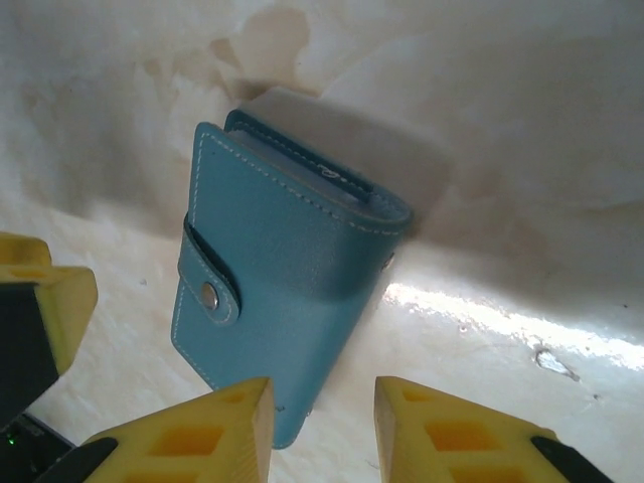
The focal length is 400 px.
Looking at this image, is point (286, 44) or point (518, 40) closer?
point (518, 40)

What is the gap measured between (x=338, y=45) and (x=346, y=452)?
0.15 metres

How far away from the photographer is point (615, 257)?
97mm

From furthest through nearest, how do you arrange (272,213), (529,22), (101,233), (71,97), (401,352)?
(101,233), (71,97), (401,352), (272,213), (529,22)

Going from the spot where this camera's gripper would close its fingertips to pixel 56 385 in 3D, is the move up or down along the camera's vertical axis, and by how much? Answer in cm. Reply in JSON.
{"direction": "down", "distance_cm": 7.1}

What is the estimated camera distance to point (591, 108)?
9.0 cm

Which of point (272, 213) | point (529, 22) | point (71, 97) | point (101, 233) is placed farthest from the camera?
point (101, 233)

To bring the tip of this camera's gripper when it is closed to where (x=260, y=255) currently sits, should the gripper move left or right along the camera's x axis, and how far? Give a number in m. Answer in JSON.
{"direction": "left", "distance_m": 0.020}

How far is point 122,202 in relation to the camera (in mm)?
188

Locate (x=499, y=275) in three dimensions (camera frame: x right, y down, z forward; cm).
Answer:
(5.0, 0.8, 11.2)

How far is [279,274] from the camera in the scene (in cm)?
12.1

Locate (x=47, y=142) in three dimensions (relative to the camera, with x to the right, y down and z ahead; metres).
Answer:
(-0.143, -0.054, 0.203)

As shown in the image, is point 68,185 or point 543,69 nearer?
point 543,69

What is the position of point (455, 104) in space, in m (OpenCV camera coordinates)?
(0.035, -0.037, 0.104)

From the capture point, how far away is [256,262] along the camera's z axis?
12.5 cm

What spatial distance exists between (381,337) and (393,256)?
0.03 metres

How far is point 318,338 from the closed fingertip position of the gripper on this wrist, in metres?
0.03

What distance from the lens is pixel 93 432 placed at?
0.29m

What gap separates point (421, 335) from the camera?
5.13 inches

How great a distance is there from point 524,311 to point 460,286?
19 millimetres

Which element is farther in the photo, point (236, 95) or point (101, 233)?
point (101, 233)

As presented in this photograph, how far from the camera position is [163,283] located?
191mm

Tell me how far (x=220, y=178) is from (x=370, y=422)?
10.7 centimetres

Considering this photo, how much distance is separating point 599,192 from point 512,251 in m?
0.03

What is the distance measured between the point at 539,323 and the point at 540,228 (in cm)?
2.8

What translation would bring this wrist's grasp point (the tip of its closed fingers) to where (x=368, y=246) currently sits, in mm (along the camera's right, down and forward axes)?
(12, -35, 13)

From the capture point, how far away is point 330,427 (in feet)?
0.54
